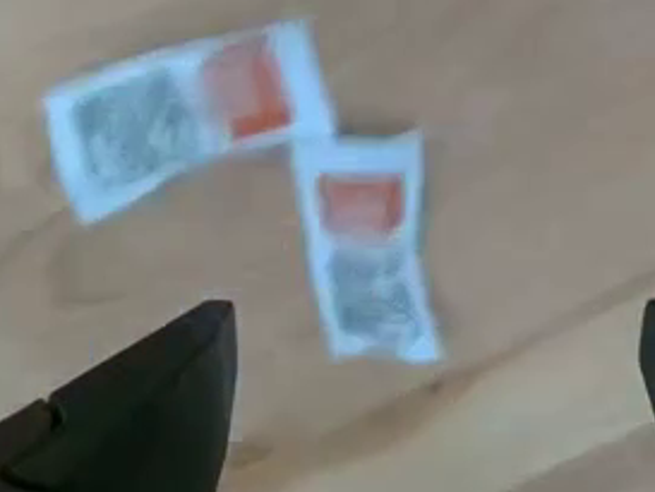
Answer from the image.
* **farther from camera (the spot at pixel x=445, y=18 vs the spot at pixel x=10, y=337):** the spot at pixel x=10, y=337
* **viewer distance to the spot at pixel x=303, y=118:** 17.3 centimetres
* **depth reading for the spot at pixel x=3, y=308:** 19.9 centimetres
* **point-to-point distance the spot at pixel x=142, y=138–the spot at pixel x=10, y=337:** 6.8 centimetres
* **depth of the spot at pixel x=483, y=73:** 16.9 centimetres
